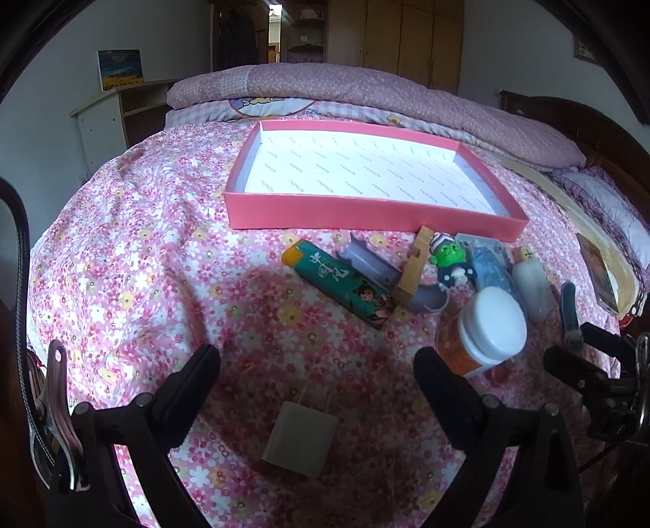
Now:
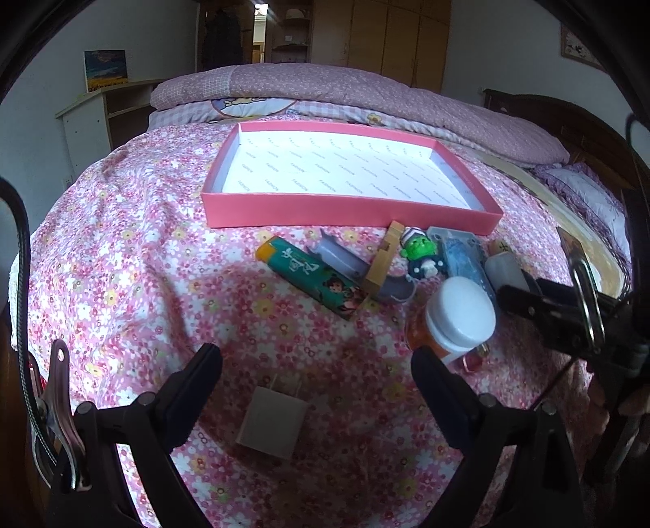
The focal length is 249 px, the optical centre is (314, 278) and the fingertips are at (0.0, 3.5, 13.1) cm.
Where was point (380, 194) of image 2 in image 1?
[407, 198]
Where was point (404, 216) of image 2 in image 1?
[433, 221]
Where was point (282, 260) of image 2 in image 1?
[310, 265]
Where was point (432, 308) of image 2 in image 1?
[466, 319]
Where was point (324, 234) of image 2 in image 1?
[353, 239]
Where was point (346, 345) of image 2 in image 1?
[377, 356]
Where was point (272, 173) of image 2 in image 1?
[296, 173]
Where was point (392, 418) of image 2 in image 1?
[421, 432]
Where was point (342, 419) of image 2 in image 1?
[372, 434]
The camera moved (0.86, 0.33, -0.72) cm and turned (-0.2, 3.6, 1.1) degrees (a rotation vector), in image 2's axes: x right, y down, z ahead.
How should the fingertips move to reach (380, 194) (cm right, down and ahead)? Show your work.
Match in image 1: (407, 198)
Lens distortion: small
With the camera's turn undone = (407, 198) rotated by (0.2, -3.6, -1.1) degrees = (388, 197)
Disparity in x = 388 - 380 = 8 px, too small to triangulate
Depth ≈ 23.1 cm
Right of the camera ≈ 6.5 cm
Down from the camera ≈ -8.3 cm
Offset = (right, down, depth) - fingertips = (6.5, -8.3, 23.1) - (0.0, 3.5, 13.1) = (6.5, -11.8, 10.0) cm
Between the fingers? no
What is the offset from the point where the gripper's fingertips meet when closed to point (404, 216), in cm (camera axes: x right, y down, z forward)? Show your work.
Match in image 1: (433, 221)
Lens distortion: too large to triangulate
Depth ≈ 18.9 cm
Right of the camera ≈ 7.3 cm
Down from the camera ≈ -5.0 cm
Offset = (right, down, depth) - fingertips = (7.3, -5.0, 18.9) - (0.0, 3.5, 13.1) = (7.3, -8.5, 5.8) cm
Between the fingers? no
